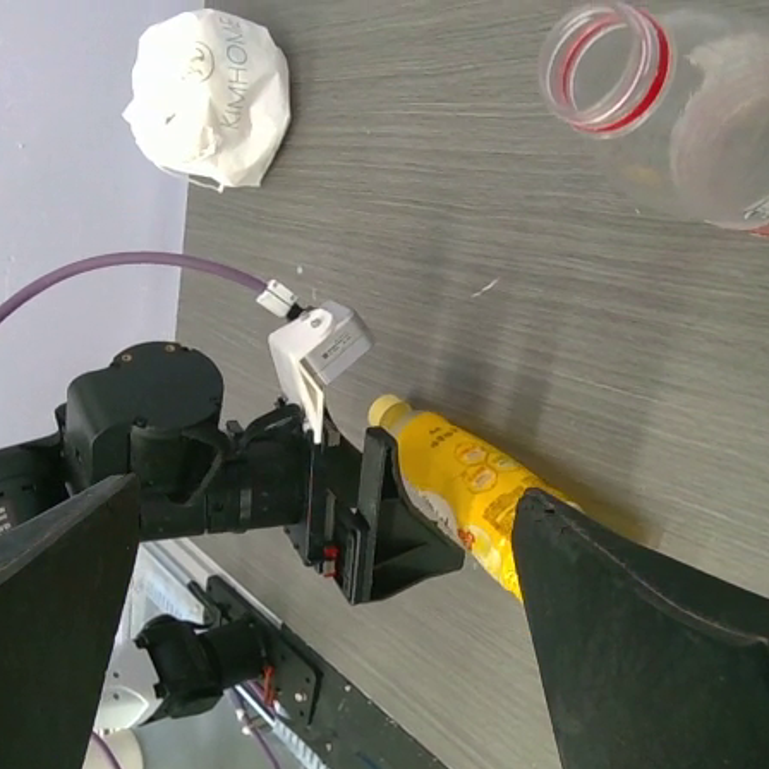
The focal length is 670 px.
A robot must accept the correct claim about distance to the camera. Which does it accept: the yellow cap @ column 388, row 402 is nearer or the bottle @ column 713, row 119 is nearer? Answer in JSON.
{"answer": "the bottle is nearer"}
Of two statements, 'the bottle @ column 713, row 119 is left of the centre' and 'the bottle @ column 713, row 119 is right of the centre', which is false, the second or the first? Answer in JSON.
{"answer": "the first"}
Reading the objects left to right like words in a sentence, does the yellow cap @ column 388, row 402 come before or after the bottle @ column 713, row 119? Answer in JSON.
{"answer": "before"}
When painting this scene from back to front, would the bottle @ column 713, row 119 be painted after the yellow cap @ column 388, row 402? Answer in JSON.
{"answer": "yes"}
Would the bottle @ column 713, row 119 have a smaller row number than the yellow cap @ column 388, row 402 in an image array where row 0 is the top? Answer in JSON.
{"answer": "yes"}
